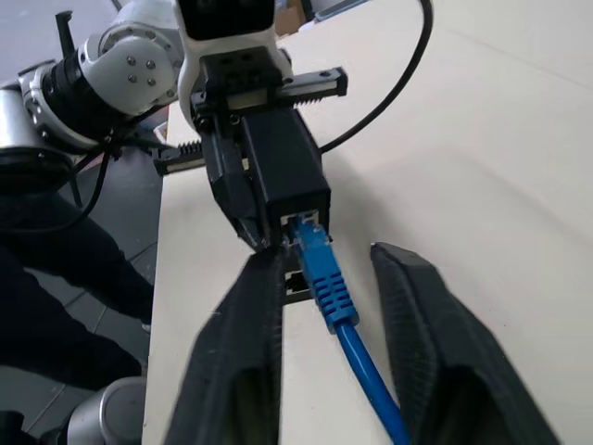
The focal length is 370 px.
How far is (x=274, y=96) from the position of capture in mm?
161

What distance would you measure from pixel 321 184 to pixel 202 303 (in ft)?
0.58

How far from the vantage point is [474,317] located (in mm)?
66

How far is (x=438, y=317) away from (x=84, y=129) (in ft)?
0.88

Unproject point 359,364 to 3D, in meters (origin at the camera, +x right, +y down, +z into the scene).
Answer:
(0.016, 0.034, 0.086)

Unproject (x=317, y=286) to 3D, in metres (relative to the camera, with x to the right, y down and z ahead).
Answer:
(0.007, 0.017, 0.098)

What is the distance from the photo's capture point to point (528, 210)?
0.23 meters

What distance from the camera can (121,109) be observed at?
9.54 inches

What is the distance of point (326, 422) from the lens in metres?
0.18

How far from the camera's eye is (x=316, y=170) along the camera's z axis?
0.12m

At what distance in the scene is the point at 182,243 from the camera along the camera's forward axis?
30.1 cm

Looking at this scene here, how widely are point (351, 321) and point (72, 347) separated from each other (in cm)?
85.9

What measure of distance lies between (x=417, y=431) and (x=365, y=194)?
0.741 feet

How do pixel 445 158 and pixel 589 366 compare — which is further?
pixel 445 158

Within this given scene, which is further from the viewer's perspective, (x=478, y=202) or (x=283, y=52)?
(x=478, y=202)

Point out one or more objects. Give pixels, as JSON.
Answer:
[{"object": "blue Ethernet cable", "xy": [324, 277]}]

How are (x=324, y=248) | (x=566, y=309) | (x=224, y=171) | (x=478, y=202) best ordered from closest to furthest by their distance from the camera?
(x=324, y=248) < (x=224, y=171) < (x=566, y=309) < (x=478, y=202)

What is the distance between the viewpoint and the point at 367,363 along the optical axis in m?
0.09
